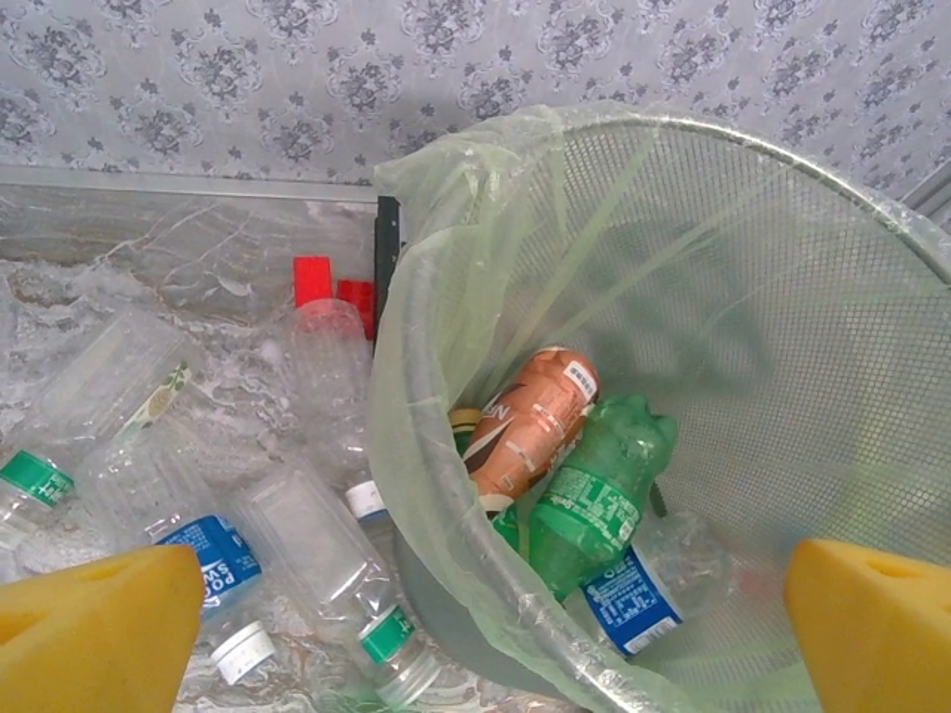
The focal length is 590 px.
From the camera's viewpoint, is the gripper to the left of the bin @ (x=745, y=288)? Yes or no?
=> yes
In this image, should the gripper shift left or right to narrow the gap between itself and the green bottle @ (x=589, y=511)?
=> right
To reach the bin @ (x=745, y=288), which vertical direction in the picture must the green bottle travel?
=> up
